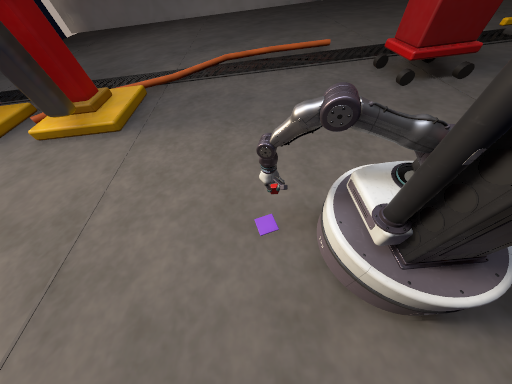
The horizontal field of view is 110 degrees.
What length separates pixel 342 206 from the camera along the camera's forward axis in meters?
0.639

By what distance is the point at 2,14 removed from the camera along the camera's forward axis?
1164mm

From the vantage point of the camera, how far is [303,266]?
75.4 cm

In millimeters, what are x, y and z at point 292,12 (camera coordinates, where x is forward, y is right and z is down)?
(4357, 879, -4322)

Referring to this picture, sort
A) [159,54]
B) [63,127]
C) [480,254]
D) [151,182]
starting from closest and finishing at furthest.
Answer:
1. [480,254]
2. [151,182]
3. [63,127]
4. [159,54]

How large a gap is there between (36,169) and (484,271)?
2413 mm

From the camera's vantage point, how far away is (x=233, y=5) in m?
5.109

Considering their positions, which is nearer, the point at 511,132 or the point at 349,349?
the point at 511,132

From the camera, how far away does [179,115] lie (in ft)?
5.438

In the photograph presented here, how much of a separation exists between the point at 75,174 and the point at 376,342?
1883mm

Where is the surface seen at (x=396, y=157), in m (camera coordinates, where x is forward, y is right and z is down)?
(1.094, 0.849, -0.209)

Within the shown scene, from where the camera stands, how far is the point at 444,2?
127.4cm

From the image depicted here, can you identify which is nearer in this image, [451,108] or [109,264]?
[109,264]

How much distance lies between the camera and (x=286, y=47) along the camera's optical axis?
95.54 inches

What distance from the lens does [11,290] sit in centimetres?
79.8

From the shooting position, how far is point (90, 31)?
5.284 m

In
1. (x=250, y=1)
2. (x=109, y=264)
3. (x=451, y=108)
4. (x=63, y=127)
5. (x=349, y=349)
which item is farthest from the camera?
(x=250, y=1)

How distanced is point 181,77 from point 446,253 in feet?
8.682

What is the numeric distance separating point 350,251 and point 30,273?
1.377 meters

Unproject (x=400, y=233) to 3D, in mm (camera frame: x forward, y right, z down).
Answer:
(443, 354, 102)

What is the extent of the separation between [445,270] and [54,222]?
1.722 m

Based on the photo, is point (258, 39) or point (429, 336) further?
point (258, 39)

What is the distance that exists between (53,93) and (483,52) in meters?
4.018
